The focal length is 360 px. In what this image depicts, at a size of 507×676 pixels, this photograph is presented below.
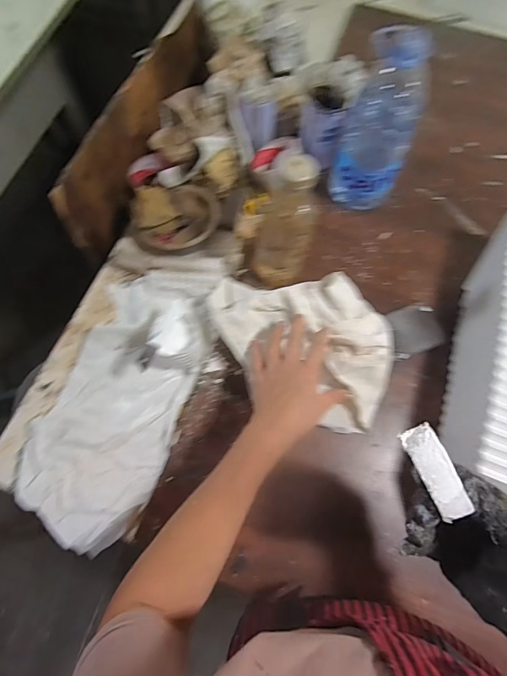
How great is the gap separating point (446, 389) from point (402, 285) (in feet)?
0.58

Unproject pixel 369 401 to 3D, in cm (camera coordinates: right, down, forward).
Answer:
(16.2, 8.8, 50.3)

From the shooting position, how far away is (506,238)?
50.1cm

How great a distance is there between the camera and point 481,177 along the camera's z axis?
0.68m

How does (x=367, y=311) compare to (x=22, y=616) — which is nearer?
(x=367, y=311)

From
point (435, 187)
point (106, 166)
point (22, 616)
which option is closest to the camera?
point (106, 166)

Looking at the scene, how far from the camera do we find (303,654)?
245mm

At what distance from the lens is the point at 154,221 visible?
0.58 metres

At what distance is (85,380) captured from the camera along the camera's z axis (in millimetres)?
550

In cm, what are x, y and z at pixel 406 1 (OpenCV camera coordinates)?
(36.8, -80.7, 86.6)

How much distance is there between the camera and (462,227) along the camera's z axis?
62.7cm

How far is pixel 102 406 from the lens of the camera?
538 millimetres

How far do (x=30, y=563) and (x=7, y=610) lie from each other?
16.7cm

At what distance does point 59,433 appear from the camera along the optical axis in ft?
1.69

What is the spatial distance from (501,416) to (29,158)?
2.01 m

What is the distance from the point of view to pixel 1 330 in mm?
1815

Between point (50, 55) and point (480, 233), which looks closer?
point (480, 233)

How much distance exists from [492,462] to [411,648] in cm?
21.0

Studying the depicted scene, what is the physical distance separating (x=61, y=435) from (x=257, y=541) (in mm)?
310

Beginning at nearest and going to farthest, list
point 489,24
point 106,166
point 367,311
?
1. point 367,311
2. point 106,166
3. point 489,24

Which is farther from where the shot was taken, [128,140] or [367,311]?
[128,140]

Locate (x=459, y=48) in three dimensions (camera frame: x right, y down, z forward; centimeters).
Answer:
(45.4, -63.7, 79.3)

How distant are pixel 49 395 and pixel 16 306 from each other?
158.9 cm
